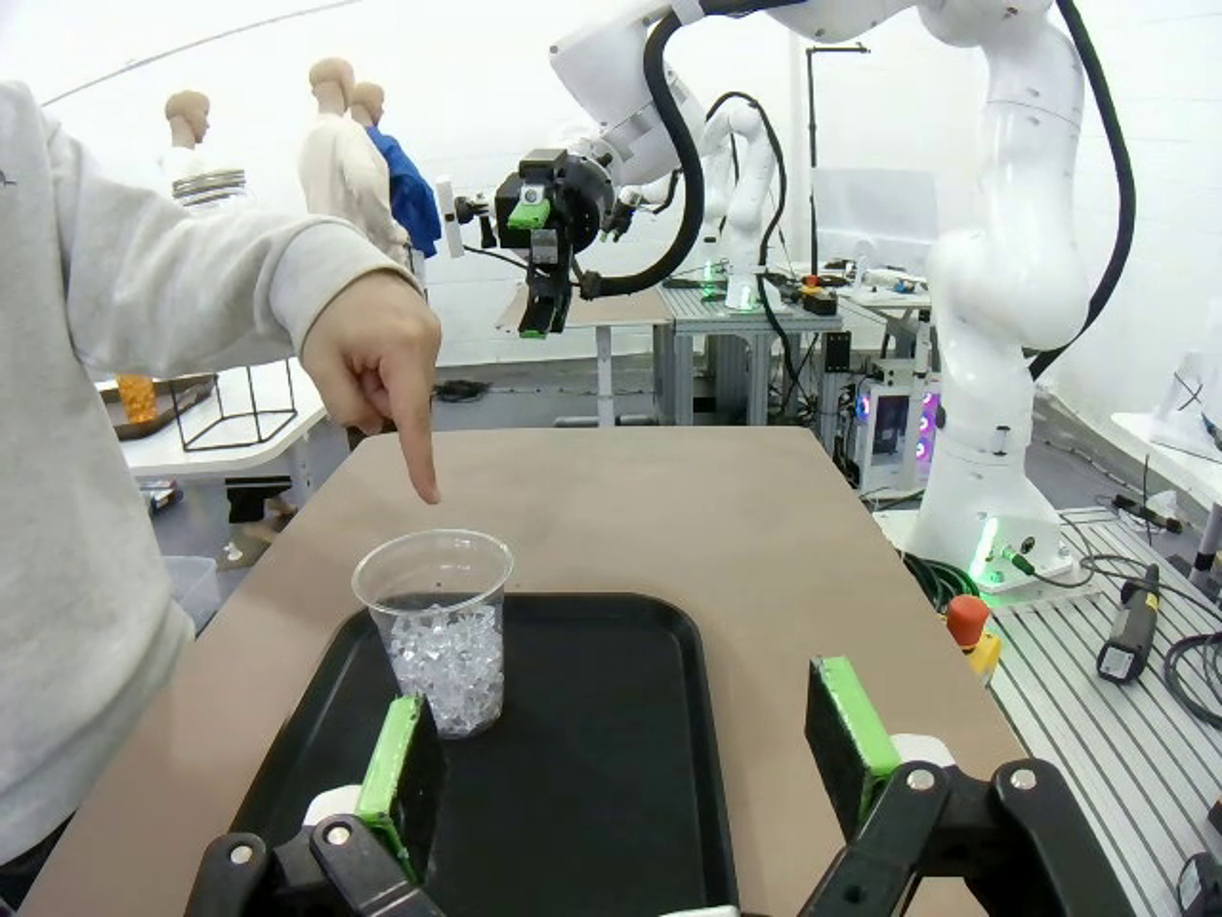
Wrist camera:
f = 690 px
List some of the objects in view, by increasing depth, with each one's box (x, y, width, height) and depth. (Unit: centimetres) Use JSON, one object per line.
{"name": "black tray", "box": [233, 594, 504, 323], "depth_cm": 36.2}
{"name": "clear plastic cup", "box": [351, 529, 163, 208], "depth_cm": 41.5}
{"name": "black wire rack", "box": [170, 361, 128, 92], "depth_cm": 93.4}
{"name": "black tray", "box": [99, 374, 117, 67], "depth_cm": 108.8}
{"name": "mannequin", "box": [298, 57, 111, 209], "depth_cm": 184.3}
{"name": "blue jacket", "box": [367, 126, 76, 132], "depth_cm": 230.3}
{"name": "mannequin", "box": [351, 82, 90, 197], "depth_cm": 230.7}
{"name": "mannequin", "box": [160, 90, 136, 481], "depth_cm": 234.6}

